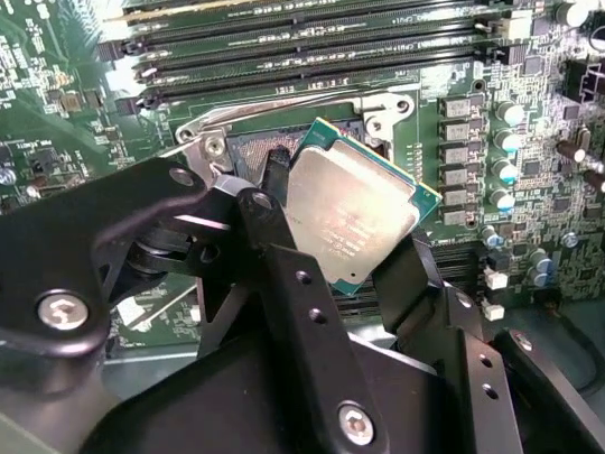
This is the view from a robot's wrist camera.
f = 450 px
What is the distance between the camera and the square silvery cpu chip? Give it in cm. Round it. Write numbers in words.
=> fourteen centimetres
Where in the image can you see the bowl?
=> bowl not found
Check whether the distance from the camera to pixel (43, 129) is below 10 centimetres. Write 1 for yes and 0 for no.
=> 0
